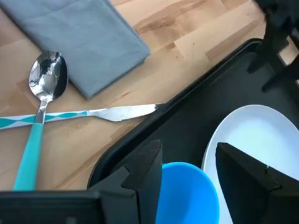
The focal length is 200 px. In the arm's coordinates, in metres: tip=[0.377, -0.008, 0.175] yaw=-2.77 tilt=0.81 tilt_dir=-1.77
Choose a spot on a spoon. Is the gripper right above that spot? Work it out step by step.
Spoon: at (46, 71)
Going straight down, the gripper lands at: (112, 165)
Offset right in the picture: about -0.086 m
Offset up in the picture: about 0.099 m
Picture right, in the arm's axes = (cos(yaw), sin(yaw)) = (cos(-2.77), sin(-2.77)) = (-0.932, -0.363)
Picture up, in the arm's axes = (-sin(yaw), cos(yaw)) = (0.363, -0.932)
Move = offset right * picture right + offset up * picture up = -0.086 * (-0.932, -0.363) + 0.099 * (0.363, -0.932) = (0.116, -0.061) m
Target = tip + move = (0.377, -0.008) + (0.116, -0.061) = (0.493, -0.069) m
Length of the move = sqrt(0.116^2 + (-0.061)^2) = 0.131 m
Lined up (within 0.02 m)? 0.131 >= 0.02, so no
